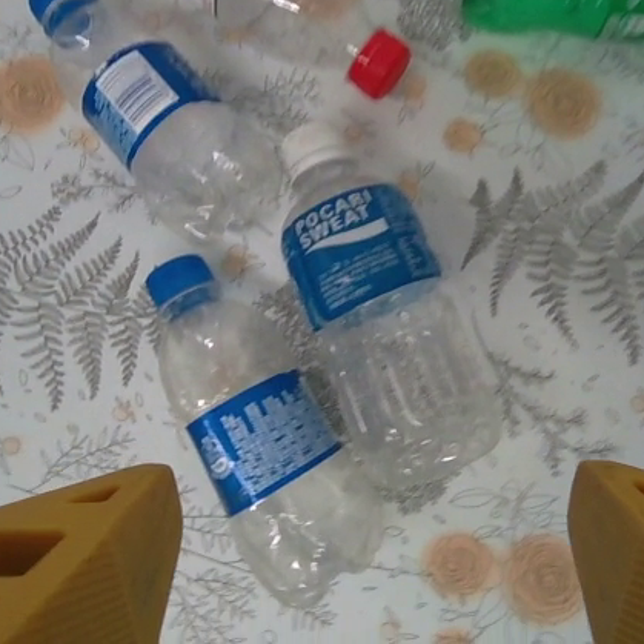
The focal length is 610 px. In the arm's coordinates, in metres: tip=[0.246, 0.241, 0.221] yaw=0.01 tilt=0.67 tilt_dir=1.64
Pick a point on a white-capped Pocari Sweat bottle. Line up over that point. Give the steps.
White-capped Pocari Sweat bottle: pixel (378, 322)
Going straight down, the gripper lands at: (392, 440)
Error right in the picture ≈ -0.006 m
Error up in the picture ≈ 0.046 m
Picture right, in the arm's axes = (cos(yaw), sin(yaw)) = (cos(0.01), sin(0.01)) = (1.000, 0.010)
Picture up, in the arm's axes = (-sin(yaw), cos(yaw)) = (-0.010, 1.000)
Move = error right × picture right + error up × picture up = -0.006 × (1.000, 0.010) + 0.046 × (-0.010, 1.000) = (-0.006, 0.046) m
Target = tip + move = (0.246, 0.241) + (-0.006, 0.046) = (0.240, 0.287) m
Distance to move = √((-0.006)² + 0.046²) = 0.046 m
Lined up to begin with (within 0.02 m)? 0.046 ≥ 0.02, so no
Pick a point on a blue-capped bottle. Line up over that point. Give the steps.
Blue-capped bottle: pixel (255, 452)
Going straight down, the gripper lands at: (392, 440)
Error right in the picture ≈ -0.055 m
Error up in the picture ≈ -0.005 m
Picture right, in the arm's axes = (cos(yaw), sin(yaw)) = (cos(0.01), sin(0.01)) = (1.000, 0.010)
Picture up, in the arm's axes = (-sin(yaw), cos(yaw)) = (-0.010, 1.000)
Move = error right × picture right + error up × picture up = -0.055 × (1.000, 0.010) + (-0.005) × (-0.010, 1.000) = (-0.055, -0.006) m
Target = tip + move = (0.246, 0.241) + (-0.055, -0.006) = (0.191, 0.235) m
Distance to move = √((-0.055)² + (-0.006)²) = 0.055 m
Lined up to begin with (within 0.02 m)? 0.055 ≥ 0.02, so no
